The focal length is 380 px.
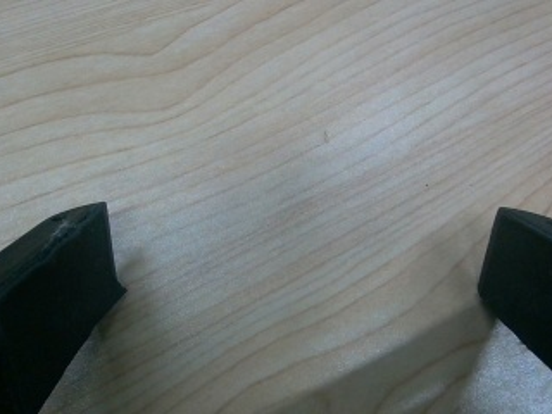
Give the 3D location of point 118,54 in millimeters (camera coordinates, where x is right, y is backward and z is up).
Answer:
(-54, -126, 52)

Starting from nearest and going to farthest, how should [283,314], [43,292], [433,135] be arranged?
1. [43,292]
2. [283,314]
3. [433,135]

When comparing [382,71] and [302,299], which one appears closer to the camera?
[302,299]

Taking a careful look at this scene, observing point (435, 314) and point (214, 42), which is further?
point (214, 42)

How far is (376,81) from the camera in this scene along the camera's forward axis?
0.410ft

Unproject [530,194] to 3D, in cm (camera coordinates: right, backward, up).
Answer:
(7.3, -11.0, 0.4)

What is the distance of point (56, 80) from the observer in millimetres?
120

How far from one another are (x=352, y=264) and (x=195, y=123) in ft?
0.207

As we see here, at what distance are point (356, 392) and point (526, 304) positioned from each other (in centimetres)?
4.1

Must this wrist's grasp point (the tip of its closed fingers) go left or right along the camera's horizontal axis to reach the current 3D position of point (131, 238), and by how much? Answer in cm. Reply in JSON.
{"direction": "left", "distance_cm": 4.4}

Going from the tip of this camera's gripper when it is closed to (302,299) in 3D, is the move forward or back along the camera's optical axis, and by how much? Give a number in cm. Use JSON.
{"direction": "back", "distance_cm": 1.9}

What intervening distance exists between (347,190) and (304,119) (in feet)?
0.089

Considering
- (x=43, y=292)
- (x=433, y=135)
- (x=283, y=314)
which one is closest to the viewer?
(x=43, y=292)

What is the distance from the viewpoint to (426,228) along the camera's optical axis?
0.104m

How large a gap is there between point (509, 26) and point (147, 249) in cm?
14.8

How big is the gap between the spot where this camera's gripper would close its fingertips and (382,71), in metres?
0.063

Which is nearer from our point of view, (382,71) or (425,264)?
(425,264)

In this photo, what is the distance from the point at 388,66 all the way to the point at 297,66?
1.22 inches

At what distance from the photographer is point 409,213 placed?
106mm

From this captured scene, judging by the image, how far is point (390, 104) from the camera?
0.121 metres

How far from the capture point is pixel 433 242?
0.103 metres

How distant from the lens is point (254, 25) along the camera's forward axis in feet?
0.440

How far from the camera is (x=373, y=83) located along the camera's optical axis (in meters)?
0.125

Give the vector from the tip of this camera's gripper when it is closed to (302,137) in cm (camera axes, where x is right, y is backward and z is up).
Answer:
(0.3, -0.1, 2.9)

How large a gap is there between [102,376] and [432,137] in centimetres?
11.2

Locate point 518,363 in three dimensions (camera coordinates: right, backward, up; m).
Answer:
(0.058, -0.091, -0.037)

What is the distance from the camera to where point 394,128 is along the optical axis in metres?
0.118
